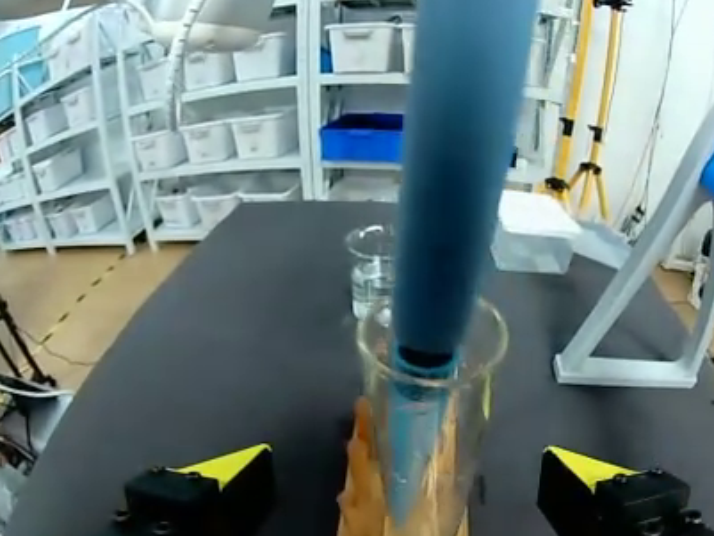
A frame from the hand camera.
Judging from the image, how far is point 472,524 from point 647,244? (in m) Estimated: 0.23 m.
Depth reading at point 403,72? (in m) Roughly 1.57 m.
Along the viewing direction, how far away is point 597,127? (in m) I'd say 1.47 m.
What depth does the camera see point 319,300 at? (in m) Point 319,300 sits about 0.42 m away.
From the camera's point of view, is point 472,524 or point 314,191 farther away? Point 314,191 is the farther one.
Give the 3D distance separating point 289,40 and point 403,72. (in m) They're about 0.60 m apart.
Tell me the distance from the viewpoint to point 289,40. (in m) Close to 1.61 m.
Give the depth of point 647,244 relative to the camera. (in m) Roughly 0.21 m from the viewpoint.
